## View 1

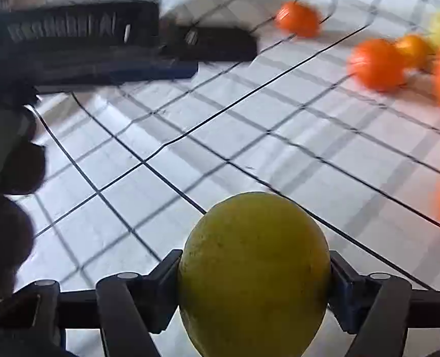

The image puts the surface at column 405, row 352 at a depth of 13.4 cm.
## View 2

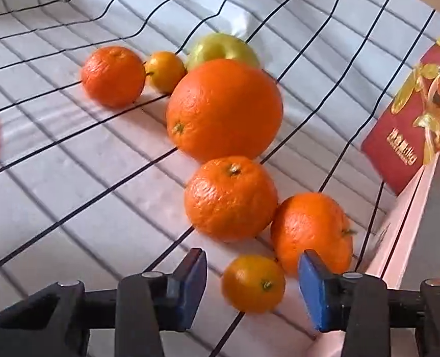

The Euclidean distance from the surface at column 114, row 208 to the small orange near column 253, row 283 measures 8.2 cm.
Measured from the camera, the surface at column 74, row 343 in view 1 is 17.2 cm away.
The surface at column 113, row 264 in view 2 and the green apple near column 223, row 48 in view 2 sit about 18.1 cm from each other.
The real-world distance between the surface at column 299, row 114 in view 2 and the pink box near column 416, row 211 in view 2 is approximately 20.1 cm.
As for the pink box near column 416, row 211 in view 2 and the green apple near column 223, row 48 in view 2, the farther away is the green apple.
